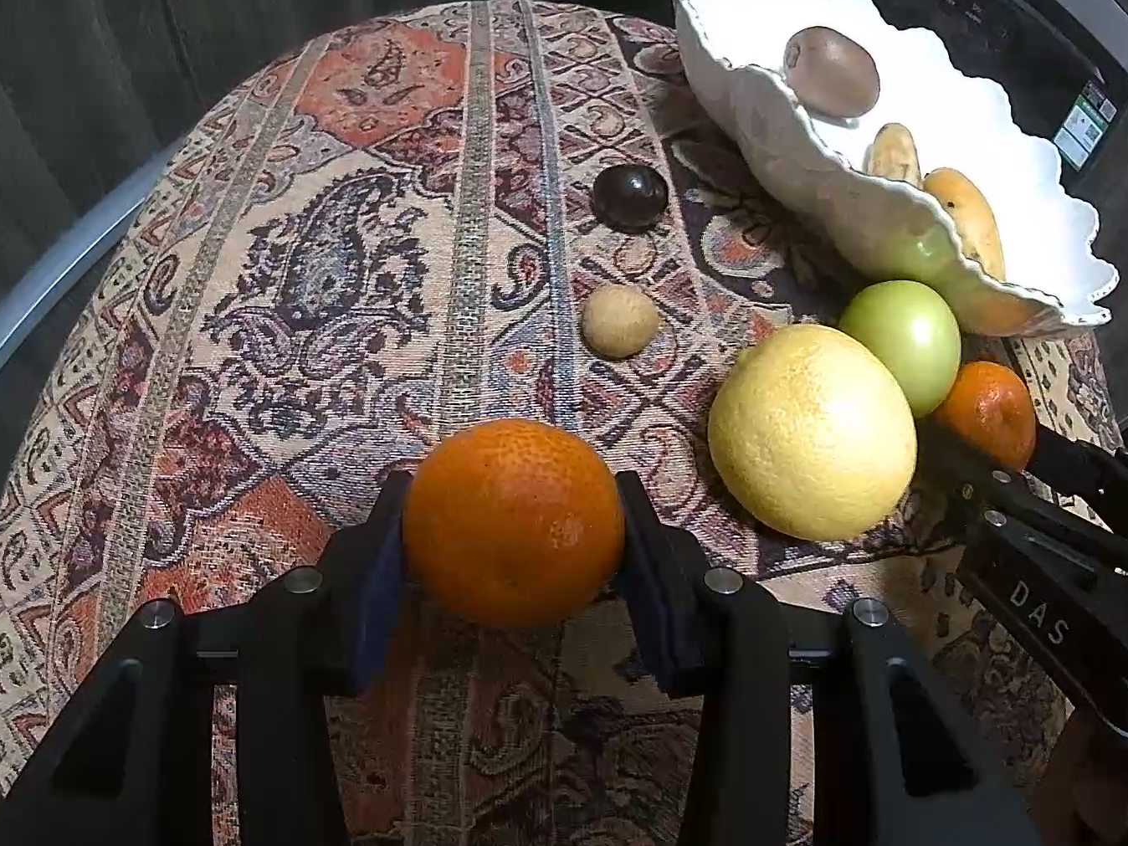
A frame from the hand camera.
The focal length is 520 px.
Side to side, the width of the small tan fruit near x=617, y=315 is about 24 millimeters.
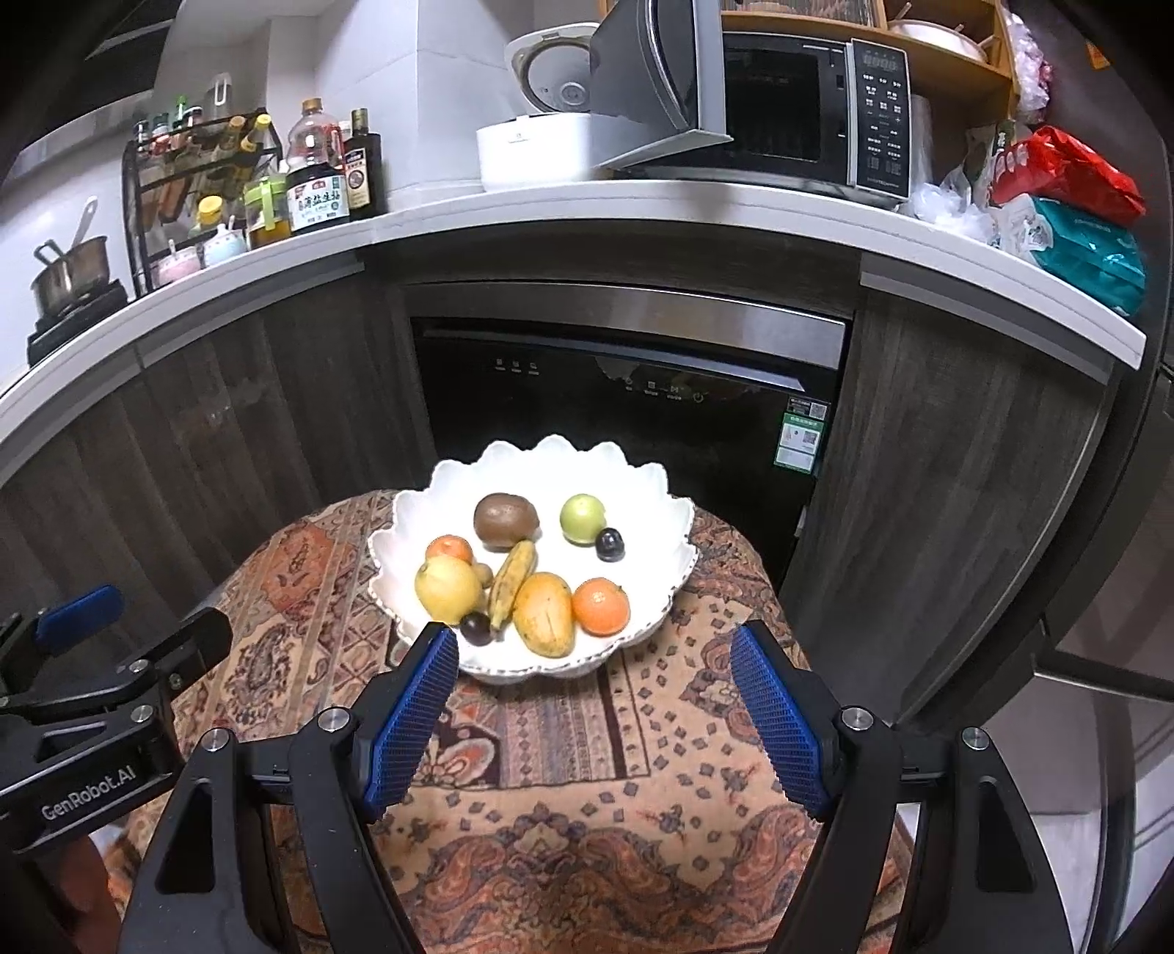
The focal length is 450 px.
Side to side, the width of the orange near x=601, y=607 is about 44 millimeters.
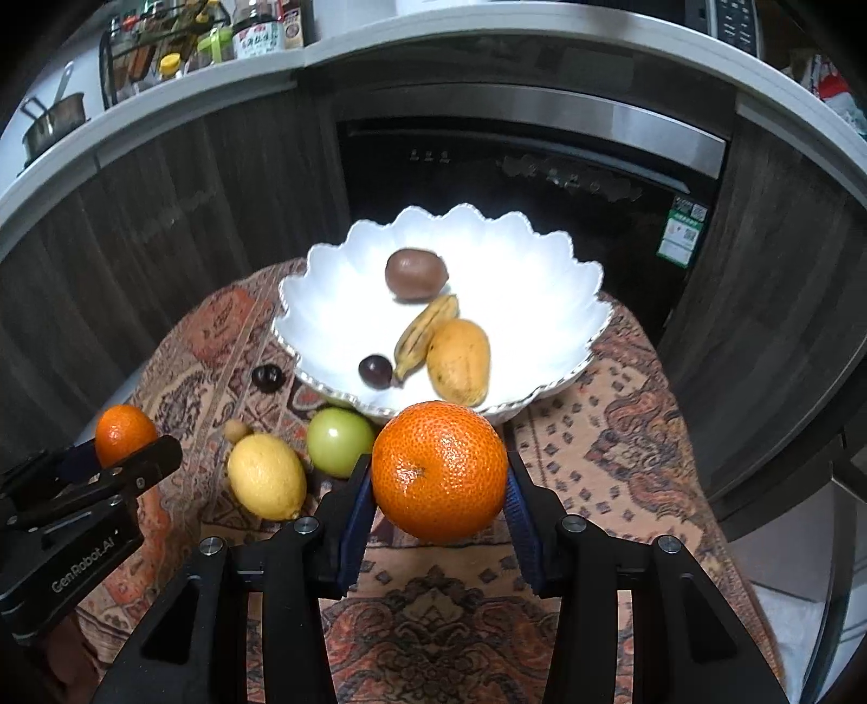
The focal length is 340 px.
Side to side, the width of the dark small fruit near x=374, y=370 is about 27 millimeters.
